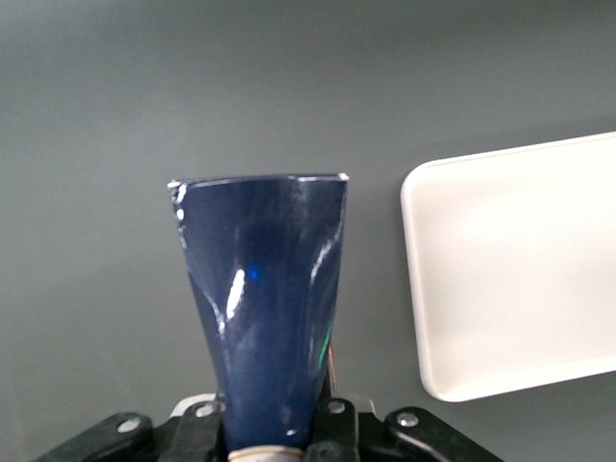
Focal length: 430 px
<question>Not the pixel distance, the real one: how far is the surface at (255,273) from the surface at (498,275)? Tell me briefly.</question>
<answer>Straight line: 43 cm.</answer>
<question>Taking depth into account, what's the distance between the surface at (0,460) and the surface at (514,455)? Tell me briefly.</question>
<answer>57 cm</answer>
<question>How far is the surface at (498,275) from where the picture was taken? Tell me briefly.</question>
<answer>The depth is 47 cm.</answer>
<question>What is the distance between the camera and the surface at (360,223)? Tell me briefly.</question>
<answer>The depth is 45 cm.</answer>
